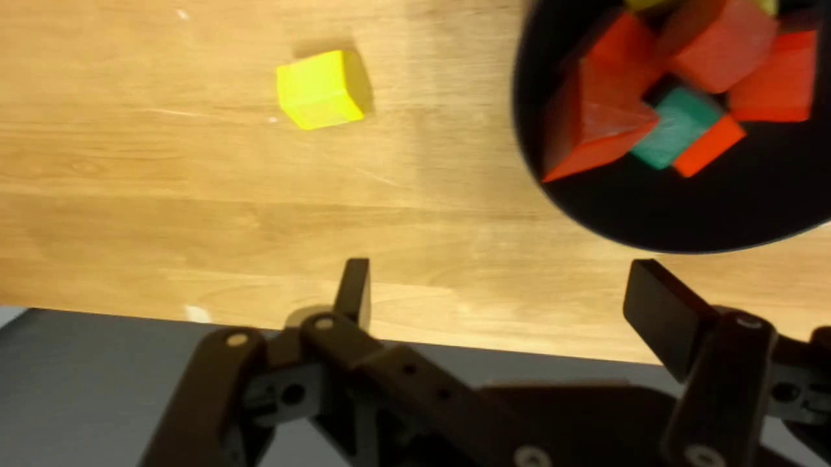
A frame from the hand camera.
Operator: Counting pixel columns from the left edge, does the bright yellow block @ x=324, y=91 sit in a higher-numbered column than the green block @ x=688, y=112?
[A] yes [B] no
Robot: B
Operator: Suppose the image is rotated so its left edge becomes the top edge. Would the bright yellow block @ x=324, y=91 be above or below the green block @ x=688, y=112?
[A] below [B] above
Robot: B
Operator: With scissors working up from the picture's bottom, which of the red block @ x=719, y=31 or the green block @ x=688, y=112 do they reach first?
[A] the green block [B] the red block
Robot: A
